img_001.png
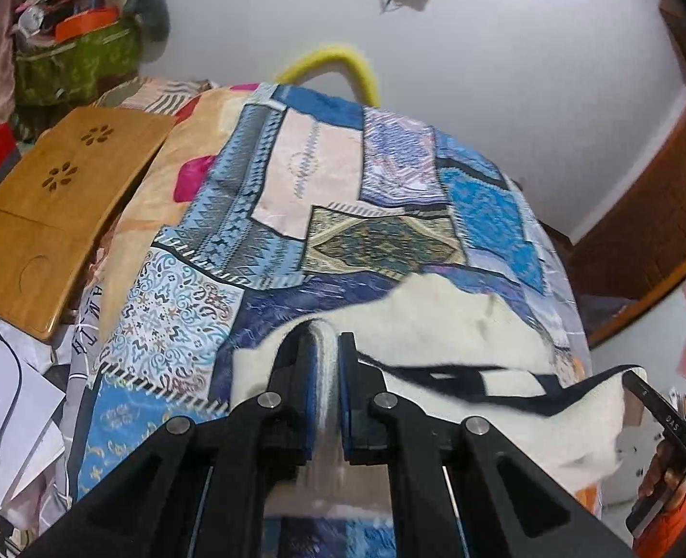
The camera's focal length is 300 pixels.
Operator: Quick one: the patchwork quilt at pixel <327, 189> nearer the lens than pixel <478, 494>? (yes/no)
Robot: No
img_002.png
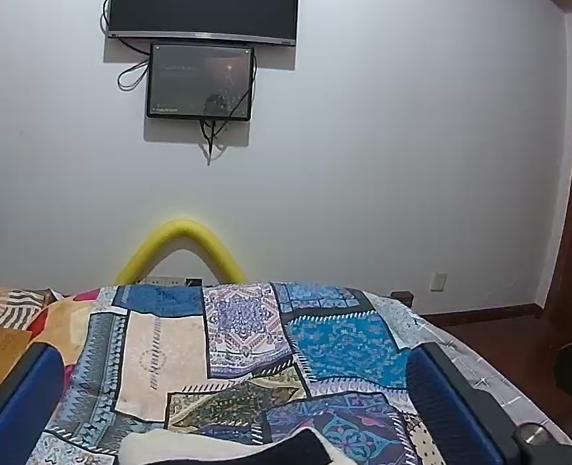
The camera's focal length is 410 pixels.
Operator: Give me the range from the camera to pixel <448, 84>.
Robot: 70.2 inches
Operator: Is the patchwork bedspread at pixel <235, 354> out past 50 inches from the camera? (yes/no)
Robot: No
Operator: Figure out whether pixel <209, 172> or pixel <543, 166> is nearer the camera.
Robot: Pixel <209, 172>
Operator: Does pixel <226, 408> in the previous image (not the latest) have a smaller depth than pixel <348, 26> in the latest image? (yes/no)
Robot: Yes
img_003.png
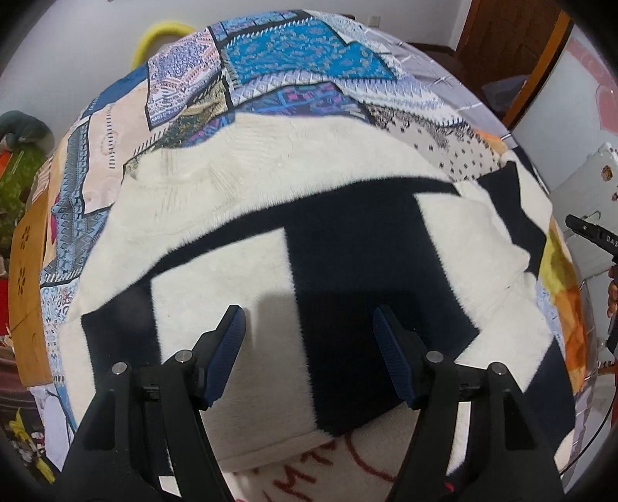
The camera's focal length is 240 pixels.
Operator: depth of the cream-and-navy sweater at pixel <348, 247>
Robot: 5.6 inches
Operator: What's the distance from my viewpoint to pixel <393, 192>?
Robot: 6.3 inches
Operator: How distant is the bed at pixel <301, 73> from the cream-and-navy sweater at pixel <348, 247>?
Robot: 9.5 inches
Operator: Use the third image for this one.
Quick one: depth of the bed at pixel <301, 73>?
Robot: 9.4 inches
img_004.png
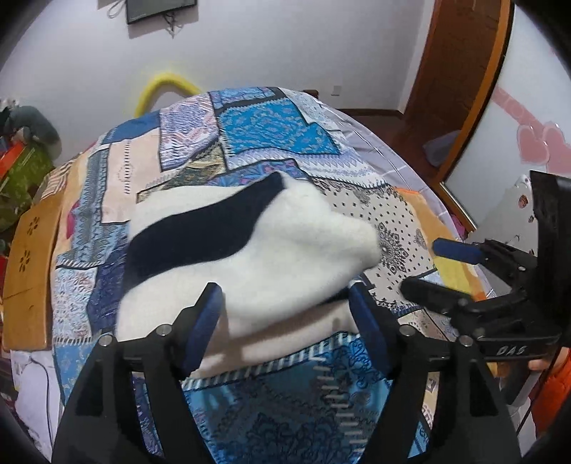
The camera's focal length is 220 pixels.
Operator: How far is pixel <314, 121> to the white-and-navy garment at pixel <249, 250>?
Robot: 19.1 inches
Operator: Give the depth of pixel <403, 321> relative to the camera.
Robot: 8.2 inches
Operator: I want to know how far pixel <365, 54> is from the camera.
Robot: 50.1 inches
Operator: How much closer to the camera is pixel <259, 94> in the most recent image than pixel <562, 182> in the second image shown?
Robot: 59.1 inches
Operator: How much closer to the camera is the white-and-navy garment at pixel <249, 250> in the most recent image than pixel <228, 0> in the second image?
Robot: 49.1 inches
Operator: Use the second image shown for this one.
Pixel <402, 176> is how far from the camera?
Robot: 72.6 inches
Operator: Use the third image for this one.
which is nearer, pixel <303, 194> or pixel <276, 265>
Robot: Pixel <276, 265>
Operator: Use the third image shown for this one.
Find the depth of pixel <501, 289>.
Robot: 5.0 inches
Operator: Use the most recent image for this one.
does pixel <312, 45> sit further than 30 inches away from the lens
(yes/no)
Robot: Yes
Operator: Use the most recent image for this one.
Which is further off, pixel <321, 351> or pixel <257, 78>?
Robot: Pixel <257, 78>
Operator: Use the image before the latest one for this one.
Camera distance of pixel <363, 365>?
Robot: 4.4 inches
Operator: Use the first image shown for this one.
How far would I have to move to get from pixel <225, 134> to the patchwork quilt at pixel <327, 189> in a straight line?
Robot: 8.3 inches
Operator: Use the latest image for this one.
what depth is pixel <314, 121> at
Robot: 20.6 inches
